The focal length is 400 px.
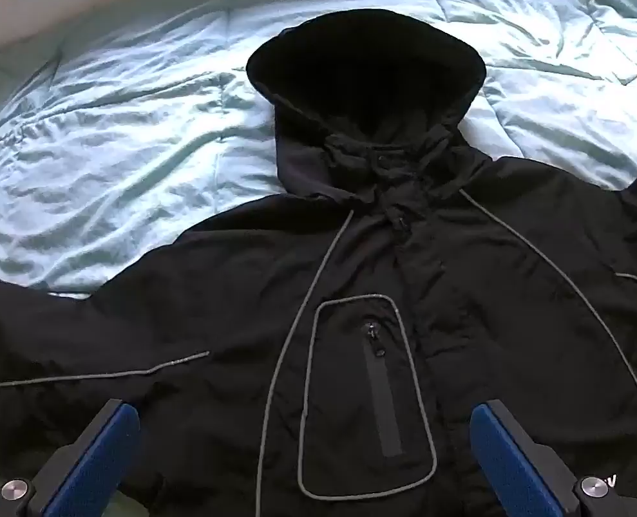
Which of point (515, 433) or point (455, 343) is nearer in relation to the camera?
point (515, 433)

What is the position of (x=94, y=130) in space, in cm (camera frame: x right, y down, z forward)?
(-31.8, -18.9, 48.4)

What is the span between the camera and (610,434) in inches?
9.90

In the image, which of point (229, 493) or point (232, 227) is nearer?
point (229, 493)

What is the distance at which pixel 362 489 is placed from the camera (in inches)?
10.14

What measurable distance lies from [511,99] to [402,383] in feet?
1.348

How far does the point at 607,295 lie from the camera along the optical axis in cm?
31.1

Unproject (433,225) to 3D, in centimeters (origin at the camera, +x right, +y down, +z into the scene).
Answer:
(11.0, -3.2, 37.1)

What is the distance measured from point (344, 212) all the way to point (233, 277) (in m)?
0.120

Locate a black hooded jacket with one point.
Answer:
(478, 311)

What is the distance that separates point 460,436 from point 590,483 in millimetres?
233

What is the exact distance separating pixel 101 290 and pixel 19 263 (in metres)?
0.146

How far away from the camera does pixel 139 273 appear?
14.25 inches

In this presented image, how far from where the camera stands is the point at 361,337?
0.322 meters

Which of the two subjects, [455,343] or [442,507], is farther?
[455,343]

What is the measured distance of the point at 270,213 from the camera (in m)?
0.378

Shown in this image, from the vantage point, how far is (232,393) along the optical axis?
299mm

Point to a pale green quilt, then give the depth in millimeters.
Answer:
[58,156], 468 millimeters

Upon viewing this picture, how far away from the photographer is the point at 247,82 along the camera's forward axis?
1.667 ft
